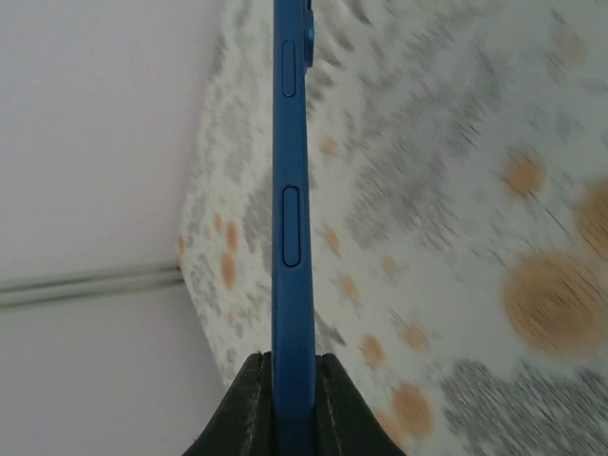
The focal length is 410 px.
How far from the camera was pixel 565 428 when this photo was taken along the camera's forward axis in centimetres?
16.7

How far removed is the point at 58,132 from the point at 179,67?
0.142 meters

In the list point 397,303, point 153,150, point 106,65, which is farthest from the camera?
point 153,150

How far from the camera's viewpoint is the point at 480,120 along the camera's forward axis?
0.617 feet

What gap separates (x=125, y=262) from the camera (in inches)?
22.72

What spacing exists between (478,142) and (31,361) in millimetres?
522

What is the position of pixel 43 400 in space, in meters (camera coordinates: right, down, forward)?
(-0.289, 0.191, 0.438)

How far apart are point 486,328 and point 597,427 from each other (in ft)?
0.170

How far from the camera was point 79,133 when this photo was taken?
42.1 cm

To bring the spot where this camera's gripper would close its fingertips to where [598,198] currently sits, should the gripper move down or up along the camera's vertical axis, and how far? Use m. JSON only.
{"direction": "up", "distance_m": 0.045}

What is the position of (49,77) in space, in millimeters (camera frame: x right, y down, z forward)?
(-240, -142, 373)

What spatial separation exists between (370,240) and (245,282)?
18.6 centimetres

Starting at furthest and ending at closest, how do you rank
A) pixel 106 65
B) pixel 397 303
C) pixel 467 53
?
pixel 106 65, pixel 397 303, pixel 467 53

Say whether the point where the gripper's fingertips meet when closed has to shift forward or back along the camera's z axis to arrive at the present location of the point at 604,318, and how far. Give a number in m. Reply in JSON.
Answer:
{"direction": "forward", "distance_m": 0.058}

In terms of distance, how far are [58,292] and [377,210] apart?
0.480 m

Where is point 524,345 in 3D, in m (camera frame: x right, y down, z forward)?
(0.094, 0.050, 0.178)

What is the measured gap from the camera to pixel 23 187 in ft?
1.407

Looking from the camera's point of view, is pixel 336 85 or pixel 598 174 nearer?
pixel 598 174

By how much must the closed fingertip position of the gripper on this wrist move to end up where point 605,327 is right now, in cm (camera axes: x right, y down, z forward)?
(11.2, 0.2, 5.8)

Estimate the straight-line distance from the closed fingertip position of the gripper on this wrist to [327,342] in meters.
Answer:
0.208

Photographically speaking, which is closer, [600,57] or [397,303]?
[600,57]

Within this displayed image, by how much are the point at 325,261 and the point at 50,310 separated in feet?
1.388

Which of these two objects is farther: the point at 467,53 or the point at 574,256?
the point at 467,53

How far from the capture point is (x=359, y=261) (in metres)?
0.262

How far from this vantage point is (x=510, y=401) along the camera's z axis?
0.608ft

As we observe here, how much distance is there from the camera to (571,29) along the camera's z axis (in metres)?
0.155

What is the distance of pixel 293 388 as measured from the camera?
7.9 cm
